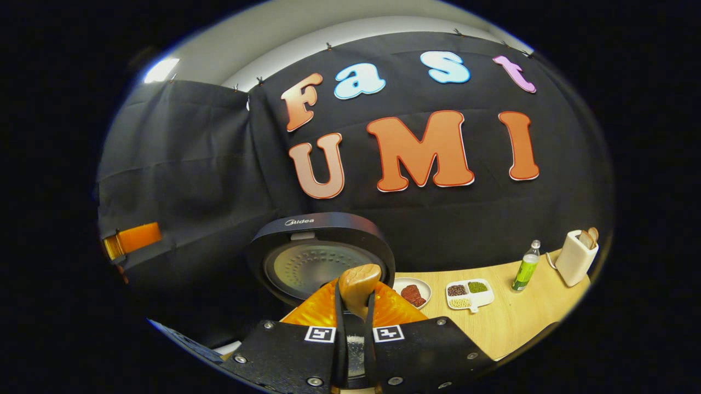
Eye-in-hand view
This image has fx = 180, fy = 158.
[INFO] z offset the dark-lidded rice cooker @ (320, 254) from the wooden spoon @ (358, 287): 11.6 centimeters
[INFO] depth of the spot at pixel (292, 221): 19.3 centimeters
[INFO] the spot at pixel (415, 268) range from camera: 65.9 centimeters
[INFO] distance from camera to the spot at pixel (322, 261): 23.0 centimeters
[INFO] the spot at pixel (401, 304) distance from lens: 9.3 centimeters
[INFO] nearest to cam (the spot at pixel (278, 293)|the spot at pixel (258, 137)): the spot at pixel (278, 293)
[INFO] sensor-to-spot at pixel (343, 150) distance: 67.3 centimeters
